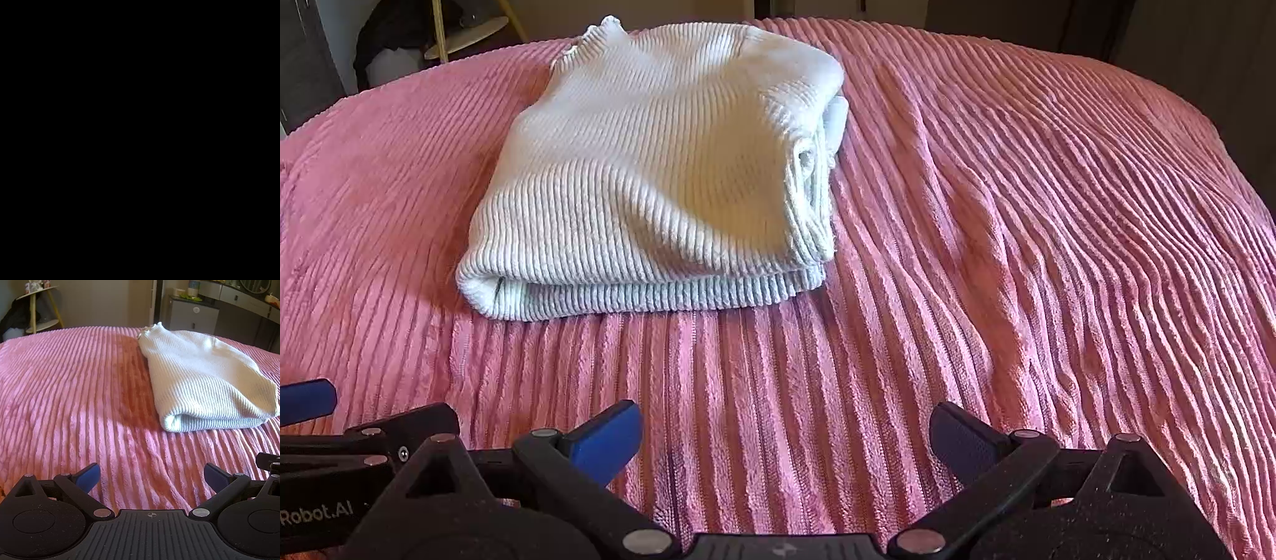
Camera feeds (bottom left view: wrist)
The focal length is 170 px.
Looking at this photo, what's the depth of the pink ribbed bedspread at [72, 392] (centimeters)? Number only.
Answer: 26.3
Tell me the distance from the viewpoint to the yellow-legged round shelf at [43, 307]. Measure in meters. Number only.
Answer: 1.363
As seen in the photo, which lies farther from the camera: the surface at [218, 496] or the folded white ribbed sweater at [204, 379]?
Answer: folded white ribbed sweater at [204, 379]
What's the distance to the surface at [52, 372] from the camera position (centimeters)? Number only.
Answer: 30.8
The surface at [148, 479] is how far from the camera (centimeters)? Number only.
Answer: 17.6
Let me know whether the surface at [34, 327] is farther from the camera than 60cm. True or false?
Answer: true
